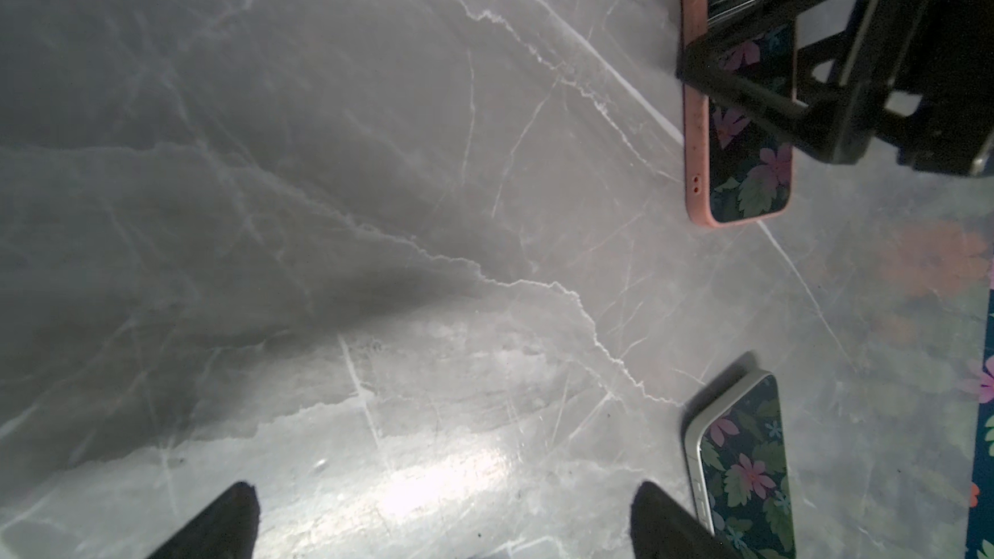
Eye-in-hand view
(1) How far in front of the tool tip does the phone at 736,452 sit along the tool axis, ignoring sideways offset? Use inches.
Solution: 3
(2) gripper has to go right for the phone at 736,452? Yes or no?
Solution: Yes.
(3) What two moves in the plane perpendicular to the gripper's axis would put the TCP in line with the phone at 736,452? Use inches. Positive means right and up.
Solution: 6, -3
